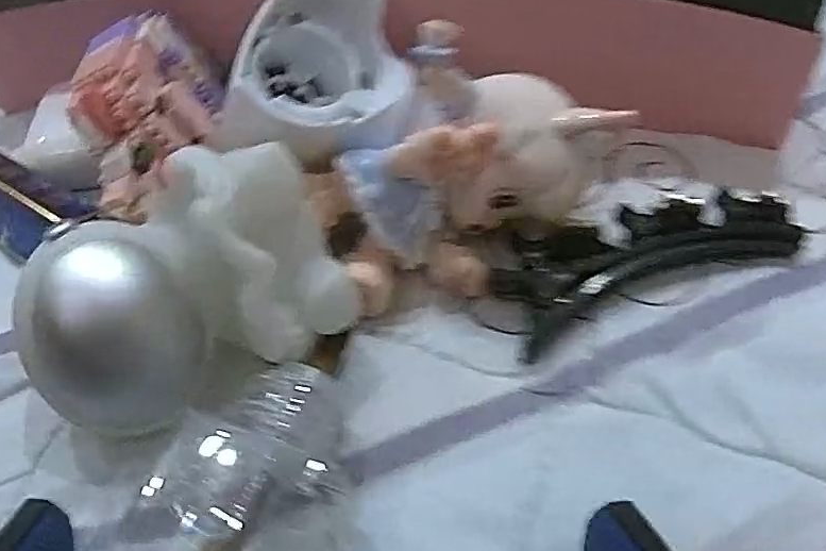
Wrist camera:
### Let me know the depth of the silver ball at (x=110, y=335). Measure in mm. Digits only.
123

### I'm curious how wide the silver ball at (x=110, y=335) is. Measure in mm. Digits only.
45

